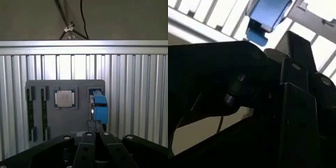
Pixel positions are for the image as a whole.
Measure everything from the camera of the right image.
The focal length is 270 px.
Question: If I'm looking through this camera, how far away is the spot at (282, 68)? (Unit: centimetres) Just the number.
Answer: 11.2

Question: nearer the camera? the spot at (230, 65) or the spot at (183, 9)
Answer: spot at (230, 65)

Question: What distance separates the spot at (234, 79) from the camera? (Unit: centimetres) Just the number.
Answer: 10.4

Question: Tell me the distance from the camera to the spot at (326, 22). (Unit: centimetres) Just the number.
Answer: 33.7

Question: distance from the spot at (209, 18) to the spot at (183, 9)? (Unit: centimetres) Just the number.
Answer: 3.5

Question: Which object lies further away from the lens, the spot at (210, 84) or the spot at (209, 18)?
Answer: spot at (209, 18)

